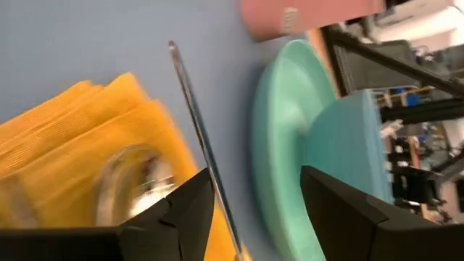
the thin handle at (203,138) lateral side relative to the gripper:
Left.
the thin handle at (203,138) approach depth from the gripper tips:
5.2 centimetres.
